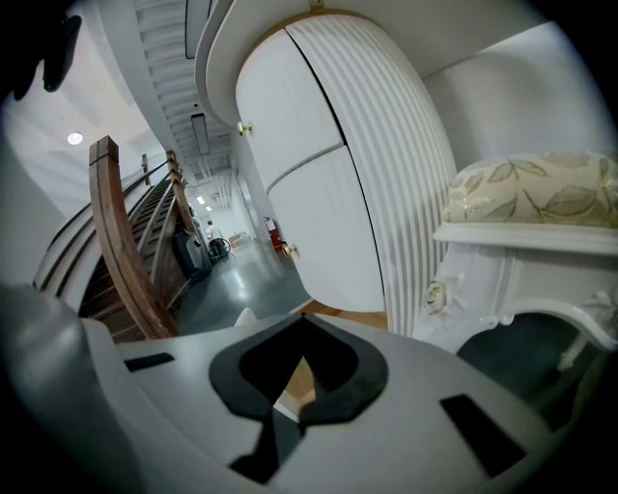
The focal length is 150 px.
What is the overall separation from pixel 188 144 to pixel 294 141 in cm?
396.1

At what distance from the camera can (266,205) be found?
209.0 cm

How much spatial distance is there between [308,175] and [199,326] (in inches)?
43.07

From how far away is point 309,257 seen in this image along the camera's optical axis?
0.229 metres

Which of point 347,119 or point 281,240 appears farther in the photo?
point 281,240

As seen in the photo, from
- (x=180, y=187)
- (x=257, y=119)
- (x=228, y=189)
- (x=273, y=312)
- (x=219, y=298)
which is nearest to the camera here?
(x=257, y=119)

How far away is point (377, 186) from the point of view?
0.142m

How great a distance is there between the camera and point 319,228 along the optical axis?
7.61 inches

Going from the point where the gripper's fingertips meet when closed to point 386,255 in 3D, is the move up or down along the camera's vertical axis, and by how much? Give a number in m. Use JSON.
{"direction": "up", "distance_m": 0.039}

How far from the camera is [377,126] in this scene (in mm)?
123

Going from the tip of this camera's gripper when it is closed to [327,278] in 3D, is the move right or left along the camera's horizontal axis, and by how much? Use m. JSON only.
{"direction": "right", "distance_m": 0.038}

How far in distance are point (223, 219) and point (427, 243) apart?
4.617m

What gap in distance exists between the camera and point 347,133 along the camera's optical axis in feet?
0.429

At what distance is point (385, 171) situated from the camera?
0.445ft

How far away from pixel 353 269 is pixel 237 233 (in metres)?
4.410

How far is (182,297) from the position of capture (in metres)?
1.155

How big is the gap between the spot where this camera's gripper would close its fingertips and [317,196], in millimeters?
133

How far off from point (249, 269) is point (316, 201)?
162.8 centimetres

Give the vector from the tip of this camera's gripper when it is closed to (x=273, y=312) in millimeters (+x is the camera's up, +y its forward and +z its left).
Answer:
(-315, 621, 175)

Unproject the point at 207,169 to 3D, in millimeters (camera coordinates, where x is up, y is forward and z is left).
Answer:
(2163, 3503, 2936)

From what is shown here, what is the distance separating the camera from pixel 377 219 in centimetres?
15.3

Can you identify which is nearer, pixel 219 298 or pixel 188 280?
pixel 219 298

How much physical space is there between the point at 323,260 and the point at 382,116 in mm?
197

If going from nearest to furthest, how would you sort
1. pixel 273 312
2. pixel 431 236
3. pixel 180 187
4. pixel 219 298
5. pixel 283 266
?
pixel 431 236, pixel 273 312, pixel 219 298, pixel 283 266, pixel 180 187

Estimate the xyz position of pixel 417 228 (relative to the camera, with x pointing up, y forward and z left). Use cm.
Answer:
(1.8, 14.7, -12.8)

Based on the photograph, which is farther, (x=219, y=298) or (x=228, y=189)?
(x=228, y=189)

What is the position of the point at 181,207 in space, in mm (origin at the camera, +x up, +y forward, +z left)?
(652, 2152, 2328)
